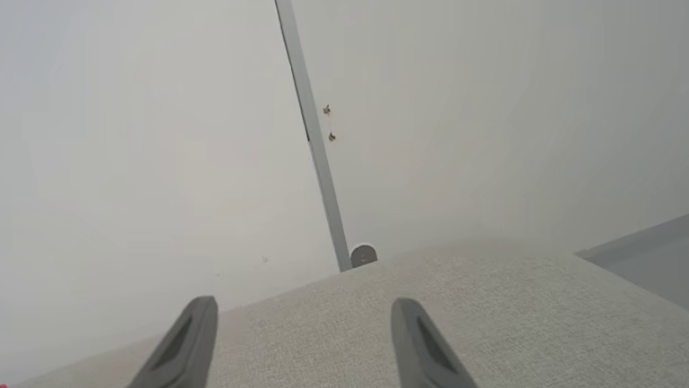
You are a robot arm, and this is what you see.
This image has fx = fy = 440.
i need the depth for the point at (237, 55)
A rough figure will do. I'd estimate 51cm.
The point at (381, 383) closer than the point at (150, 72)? yes
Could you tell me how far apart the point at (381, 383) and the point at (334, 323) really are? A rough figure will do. About 7cm.
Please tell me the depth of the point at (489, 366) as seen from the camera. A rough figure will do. The depth is 27cm.
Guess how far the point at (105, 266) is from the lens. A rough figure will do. 51cm or so.
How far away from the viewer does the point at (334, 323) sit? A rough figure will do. I'd estimate 33cm.
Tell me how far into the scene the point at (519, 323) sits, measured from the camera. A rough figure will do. The camera is 30cm from the point at (519, 323).
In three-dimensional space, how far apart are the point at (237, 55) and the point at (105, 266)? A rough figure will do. Just about 30cm.
